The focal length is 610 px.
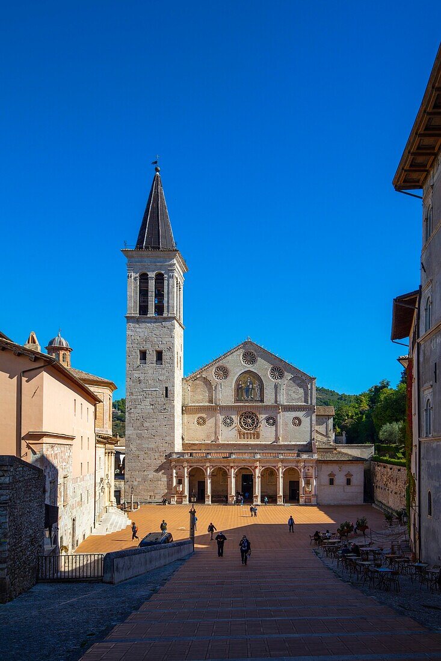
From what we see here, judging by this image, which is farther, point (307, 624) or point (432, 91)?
point (432, 91)

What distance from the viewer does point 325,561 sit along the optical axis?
23.6 m

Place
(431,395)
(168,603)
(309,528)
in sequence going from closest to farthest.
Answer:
(168,603)
(431,395)
(309,528)

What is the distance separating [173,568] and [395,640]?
13.4 metres

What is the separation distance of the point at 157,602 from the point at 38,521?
19.1 ft

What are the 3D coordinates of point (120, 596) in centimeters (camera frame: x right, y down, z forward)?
(-246, 657, 1495)

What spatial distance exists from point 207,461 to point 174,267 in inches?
714

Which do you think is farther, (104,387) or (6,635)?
(104,387)

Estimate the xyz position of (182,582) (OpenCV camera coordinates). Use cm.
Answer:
(-110, 733, 1759)

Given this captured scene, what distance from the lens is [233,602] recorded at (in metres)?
13.5

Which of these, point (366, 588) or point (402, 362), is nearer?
point (366, 588)

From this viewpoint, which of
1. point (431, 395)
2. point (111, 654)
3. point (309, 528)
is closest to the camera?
point (111, 654)

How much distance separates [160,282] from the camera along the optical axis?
56844 millimetres

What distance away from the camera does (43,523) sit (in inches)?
747

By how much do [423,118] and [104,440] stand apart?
1154 inches

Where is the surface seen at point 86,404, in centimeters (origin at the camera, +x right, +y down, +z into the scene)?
(-717, 394, 3241)

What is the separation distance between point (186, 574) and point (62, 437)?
24.9 feet

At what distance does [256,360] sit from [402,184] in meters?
39.7

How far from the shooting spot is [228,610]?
12.4m

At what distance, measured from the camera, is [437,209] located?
17719 millimetres

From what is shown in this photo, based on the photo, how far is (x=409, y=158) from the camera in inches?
712

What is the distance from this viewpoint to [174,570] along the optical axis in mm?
20859

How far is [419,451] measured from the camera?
20.3 m
